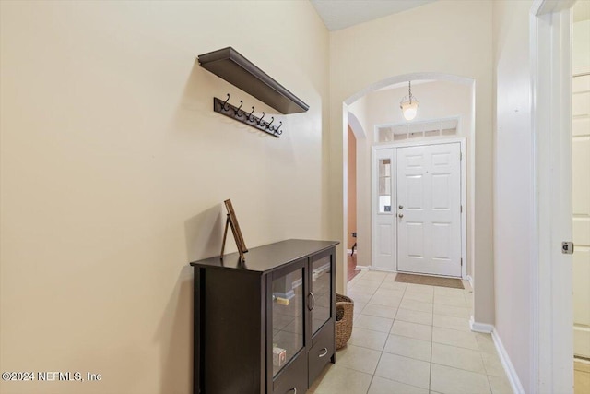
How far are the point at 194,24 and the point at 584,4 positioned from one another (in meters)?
2.68

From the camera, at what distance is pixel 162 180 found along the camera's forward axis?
4.06ft

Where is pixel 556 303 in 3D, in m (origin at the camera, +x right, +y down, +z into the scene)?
(1.24, 0.50, 1.34)

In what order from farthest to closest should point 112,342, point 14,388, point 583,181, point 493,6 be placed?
point 493,6 → point 583,181 → point 112,342 → point 14,388

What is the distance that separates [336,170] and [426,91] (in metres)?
2.58

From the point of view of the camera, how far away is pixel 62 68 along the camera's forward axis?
905 millimetres

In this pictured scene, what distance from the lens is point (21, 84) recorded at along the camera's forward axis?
0.81m

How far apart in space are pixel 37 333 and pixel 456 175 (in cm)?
482

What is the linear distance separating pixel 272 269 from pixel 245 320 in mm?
247

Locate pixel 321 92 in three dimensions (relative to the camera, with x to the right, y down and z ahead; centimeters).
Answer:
(28, -110, 299)

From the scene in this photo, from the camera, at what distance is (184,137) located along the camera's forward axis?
1.35m

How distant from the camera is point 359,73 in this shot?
308 cm

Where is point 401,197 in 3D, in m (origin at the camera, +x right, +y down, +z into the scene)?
(1.77, 0.02, 4.69)

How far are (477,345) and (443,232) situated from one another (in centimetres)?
238

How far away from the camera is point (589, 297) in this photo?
2074mm

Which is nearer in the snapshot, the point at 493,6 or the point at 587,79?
the point at 587,79

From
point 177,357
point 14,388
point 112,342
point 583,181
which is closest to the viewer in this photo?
point 14,388

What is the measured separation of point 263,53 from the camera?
6.55 feet

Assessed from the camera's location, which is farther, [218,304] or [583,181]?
[583,181]

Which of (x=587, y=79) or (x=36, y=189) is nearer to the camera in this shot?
(x=36, y=189)

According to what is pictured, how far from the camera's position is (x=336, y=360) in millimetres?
2086

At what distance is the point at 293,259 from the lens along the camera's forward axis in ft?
4.80

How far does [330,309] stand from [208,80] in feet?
5.43
